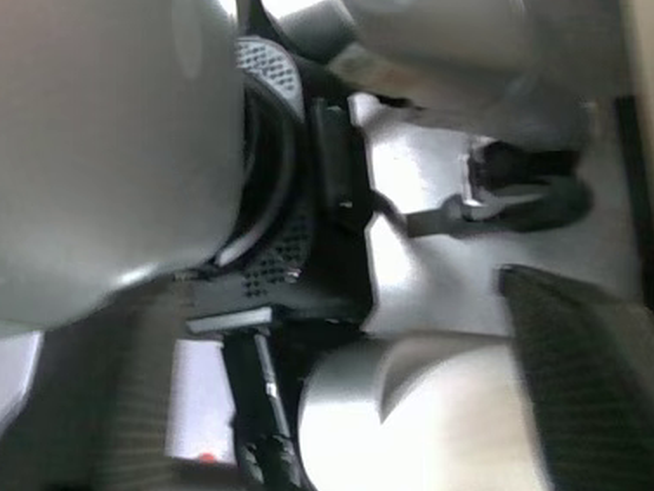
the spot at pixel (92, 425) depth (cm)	6.8
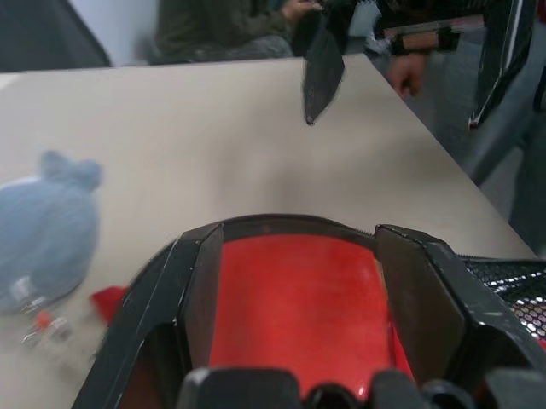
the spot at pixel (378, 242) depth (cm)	10.7
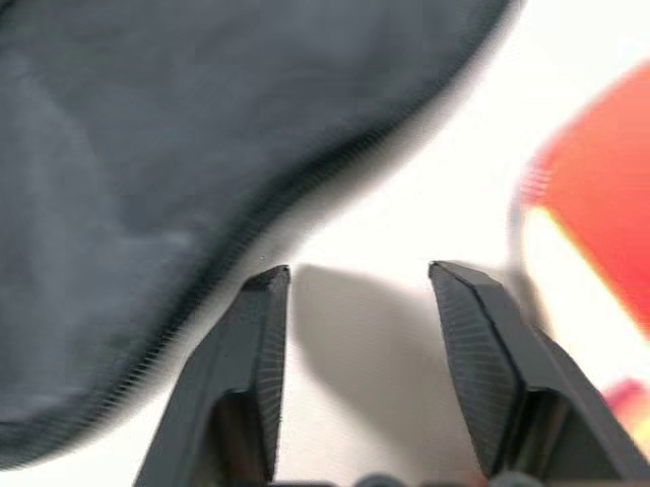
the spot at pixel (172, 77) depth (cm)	14.0
